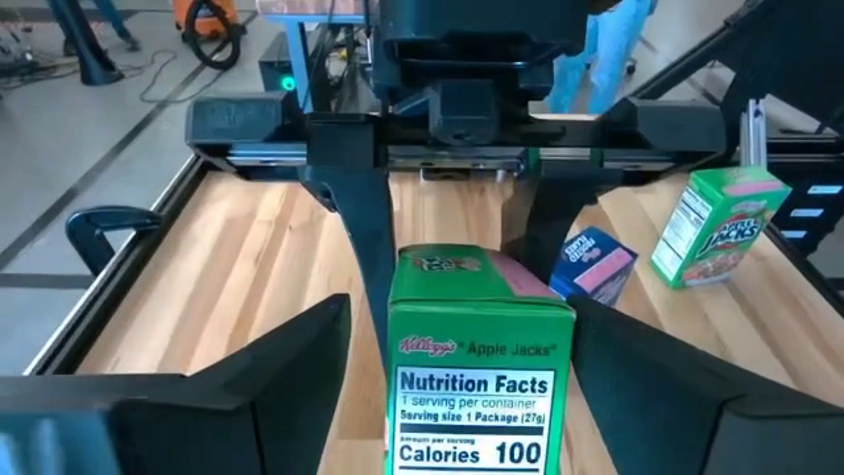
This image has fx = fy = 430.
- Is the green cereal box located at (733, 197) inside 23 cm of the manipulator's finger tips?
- No
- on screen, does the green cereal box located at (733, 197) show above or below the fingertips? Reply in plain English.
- In the camera image, the green cereal box located at (733, 197) is above the fingertips.
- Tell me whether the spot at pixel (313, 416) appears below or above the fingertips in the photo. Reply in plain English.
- In the photo, the spot at pixel (313, 416) is below the fingertips.
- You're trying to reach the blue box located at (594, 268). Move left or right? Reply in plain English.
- I'm going with right.
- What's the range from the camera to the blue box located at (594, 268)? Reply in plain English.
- The depth is 30.1 cm.
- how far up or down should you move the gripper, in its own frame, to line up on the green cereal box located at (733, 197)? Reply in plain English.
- It's 3.5 cm down in the gripper's frame.
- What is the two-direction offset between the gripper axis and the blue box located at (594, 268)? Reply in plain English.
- Shift 10.8 cm right and 6.5 cm down.
